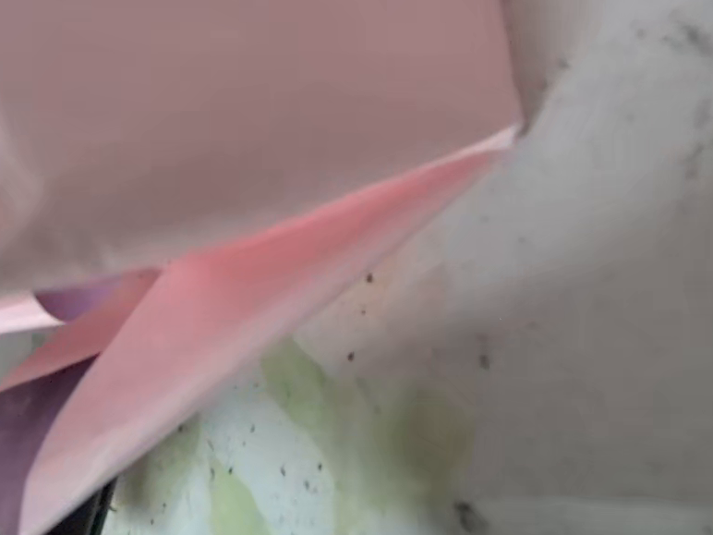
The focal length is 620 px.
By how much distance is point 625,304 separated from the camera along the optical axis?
3.21 inches

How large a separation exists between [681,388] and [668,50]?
0.037 meters

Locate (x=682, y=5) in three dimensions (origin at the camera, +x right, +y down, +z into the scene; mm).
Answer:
(36, -28, 74)

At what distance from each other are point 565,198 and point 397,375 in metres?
0.040

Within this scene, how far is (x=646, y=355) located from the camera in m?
0.081

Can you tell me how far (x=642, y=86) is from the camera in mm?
77

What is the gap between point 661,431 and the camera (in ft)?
0.265

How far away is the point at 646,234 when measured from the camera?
0.260ft

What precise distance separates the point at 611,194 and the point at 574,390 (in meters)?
0.025

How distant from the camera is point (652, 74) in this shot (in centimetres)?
7.6

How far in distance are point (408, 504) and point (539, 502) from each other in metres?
0.024

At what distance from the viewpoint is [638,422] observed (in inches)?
3.25

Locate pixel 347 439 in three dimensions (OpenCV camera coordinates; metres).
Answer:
(-0.003, 0.029, 0.118)

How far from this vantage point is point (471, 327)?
0.097m

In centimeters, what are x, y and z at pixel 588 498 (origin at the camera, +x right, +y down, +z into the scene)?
(2.9, 2.8, 8.8)

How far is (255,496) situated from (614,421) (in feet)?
0.272

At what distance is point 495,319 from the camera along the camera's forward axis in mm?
94
